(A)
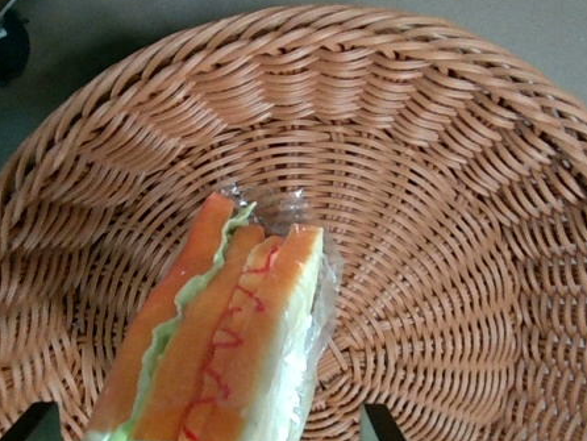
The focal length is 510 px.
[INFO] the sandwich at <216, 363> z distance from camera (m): 0.141
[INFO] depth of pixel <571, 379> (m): 0.239
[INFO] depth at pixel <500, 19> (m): 0.244
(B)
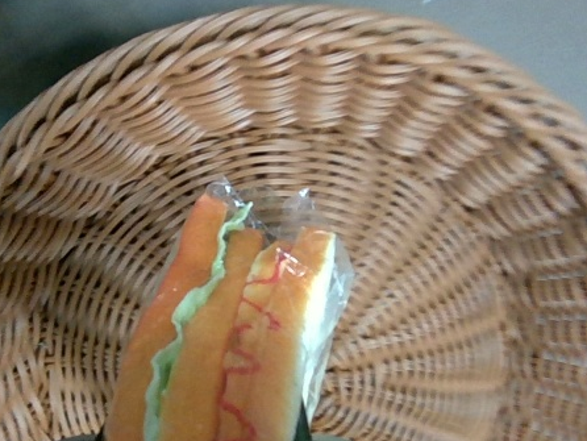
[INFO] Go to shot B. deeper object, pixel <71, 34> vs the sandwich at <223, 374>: pixel <71, 34>
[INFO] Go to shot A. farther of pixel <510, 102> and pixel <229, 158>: pixel <229, 158>
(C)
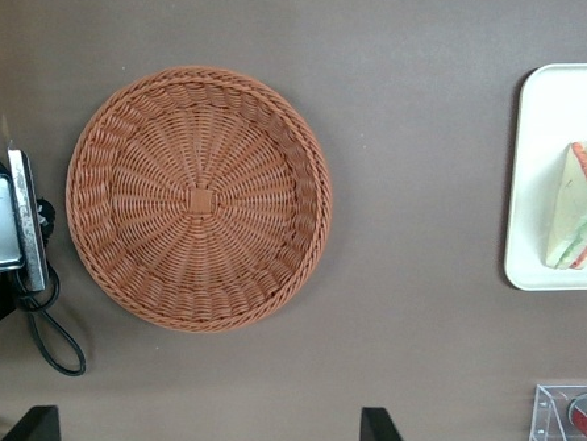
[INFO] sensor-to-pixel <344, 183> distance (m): 0.618
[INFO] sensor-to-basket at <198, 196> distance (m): 0.587
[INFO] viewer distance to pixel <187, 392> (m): 0.651
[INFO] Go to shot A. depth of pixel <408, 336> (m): 0.242
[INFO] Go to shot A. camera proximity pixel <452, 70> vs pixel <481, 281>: pixel <452, 70>
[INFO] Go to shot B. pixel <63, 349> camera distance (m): 0.214
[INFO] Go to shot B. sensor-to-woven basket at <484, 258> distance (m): 0.235
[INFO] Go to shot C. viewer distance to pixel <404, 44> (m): 0.596
